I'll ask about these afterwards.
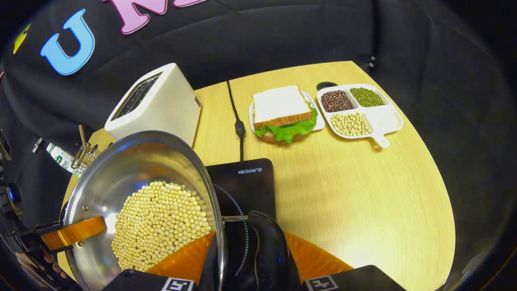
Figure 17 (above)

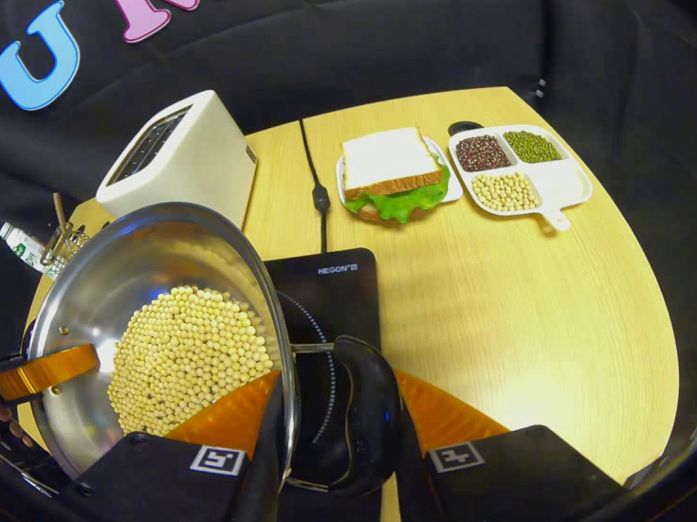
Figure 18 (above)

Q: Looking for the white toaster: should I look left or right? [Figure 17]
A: Left
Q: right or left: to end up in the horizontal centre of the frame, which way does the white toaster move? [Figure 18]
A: Right
